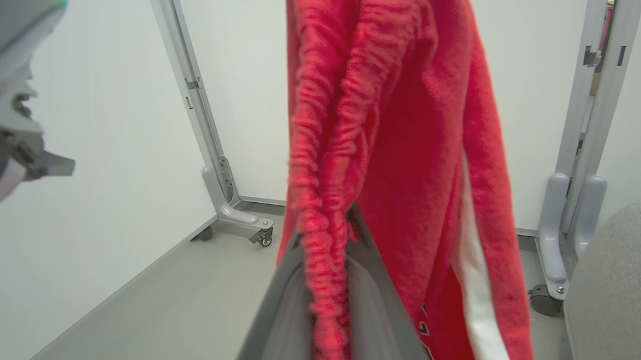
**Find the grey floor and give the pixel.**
(142, 320)

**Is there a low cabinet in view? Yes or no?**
No.

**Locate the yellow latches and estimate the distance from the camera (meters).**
No yellow latches in view, so I can't say.

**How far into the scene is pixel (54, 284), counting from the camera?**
Pixel (54, 284) has a depth from the camera of 0.647 metres.

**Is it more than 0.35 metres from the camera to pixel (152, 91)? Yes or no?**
Yes.

